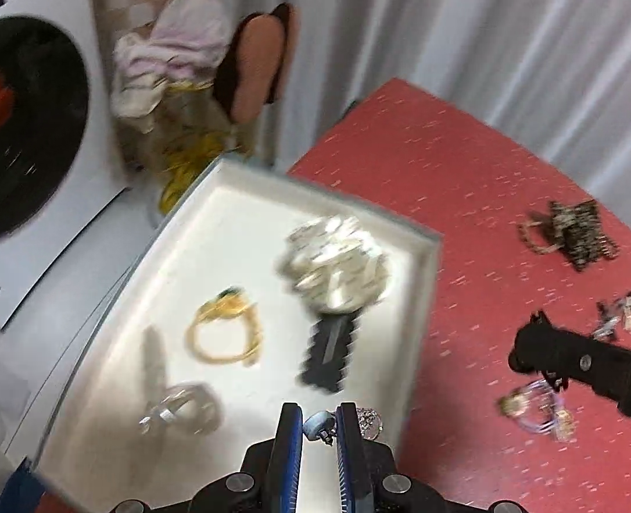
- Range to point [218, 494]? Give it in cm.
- 6.4 cm
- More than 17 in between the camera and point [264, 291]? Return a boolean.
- False
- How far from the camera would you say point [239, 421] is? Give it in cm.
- 21.1 cm
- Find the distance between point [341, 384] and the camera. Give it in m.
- 0.237 m
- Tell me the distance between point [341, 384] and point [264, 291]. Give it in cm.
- 9.0 cm
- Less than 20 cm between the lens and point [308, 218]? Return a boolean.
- False
